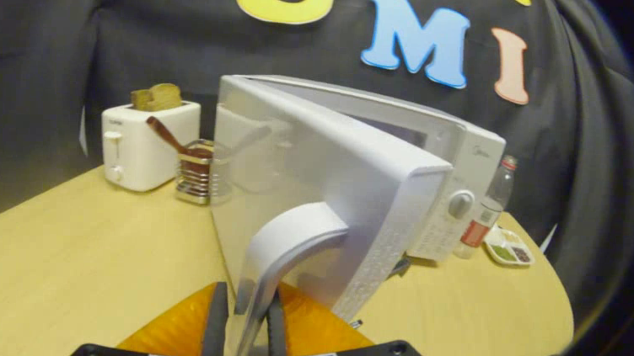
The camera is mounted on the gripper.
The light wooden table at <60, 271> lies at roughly 22 cm from the camera.
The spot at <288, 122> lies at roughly 16 cm from the camera.
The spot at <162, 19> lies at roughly 63 cm from the camera.
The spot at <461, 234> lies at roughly 42 cm from the camera.
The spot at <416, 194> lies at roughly 10 cm from the camera.
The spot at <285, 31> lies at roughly 70 cm from the camera.
